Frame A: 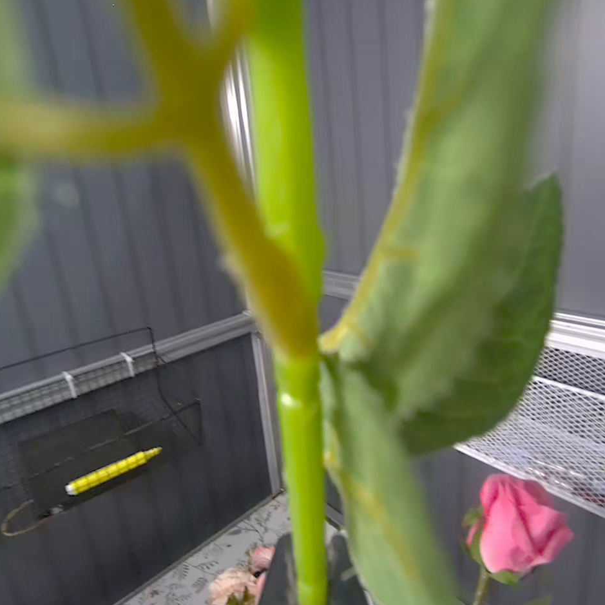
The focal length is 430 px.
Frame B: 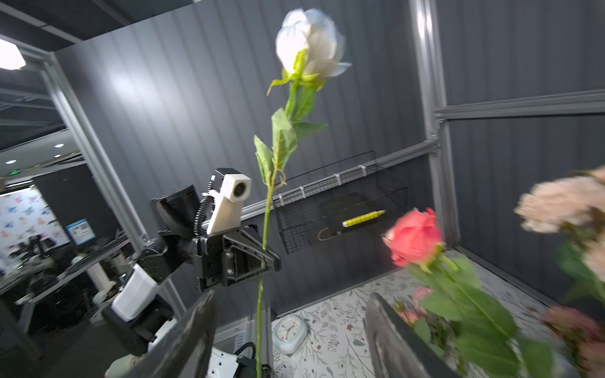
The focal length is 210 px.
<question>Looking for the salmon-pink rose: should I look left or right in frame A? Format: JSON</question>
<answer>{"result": "right"}</answer>
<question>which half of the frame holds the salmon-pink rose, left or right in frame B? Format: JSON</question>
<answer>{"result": "right"}</answer>
